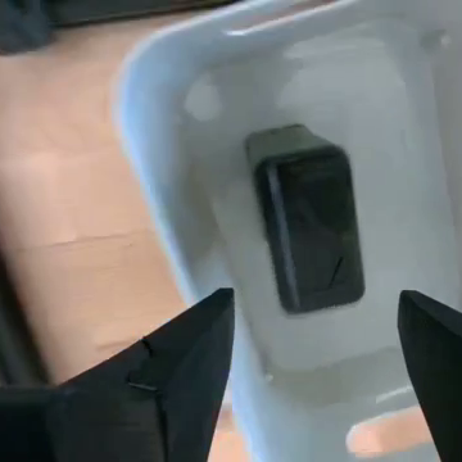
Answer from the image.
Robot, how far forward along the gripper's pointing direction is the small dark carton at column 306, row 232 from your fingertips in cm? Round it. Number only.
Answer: 3
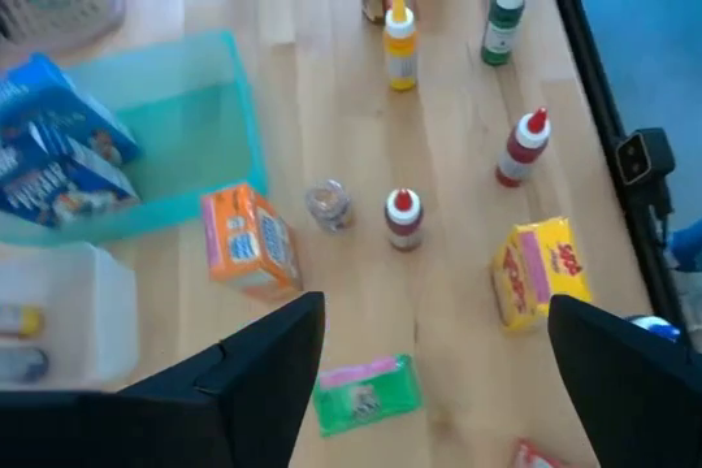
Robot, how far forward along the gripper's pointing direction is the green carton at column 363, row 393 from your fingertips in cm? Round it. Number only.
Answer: 13
